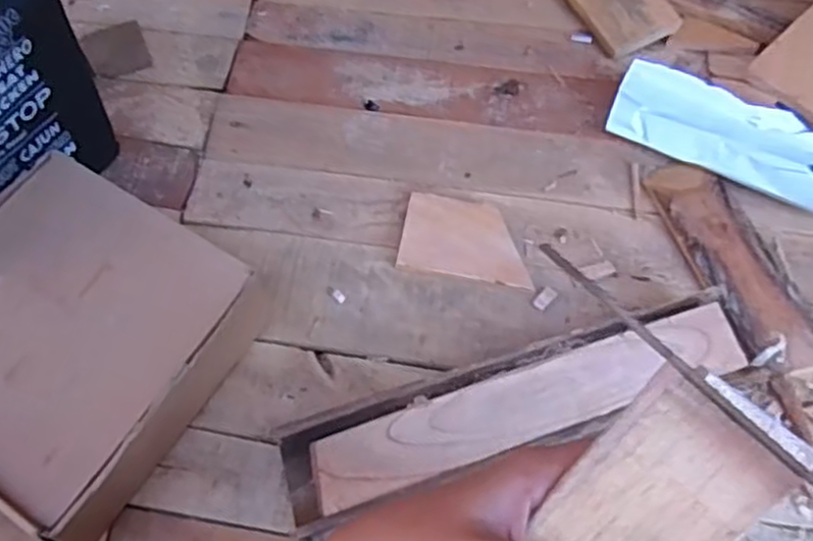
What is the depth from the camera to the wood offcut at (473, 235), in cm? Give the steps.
Edge pixels: (395, 263), (534, 286)
True size across the line of sight ≈ 14.6 cm
Size in pixels = √((534 − 395)² + (286 − 263)²) = 141 px
Focal length ≈ 720 px
Distance from the camera = focal length × true size ÷ size in pixels = 720 × 14.6 ÷ 141 = 74.6 cm
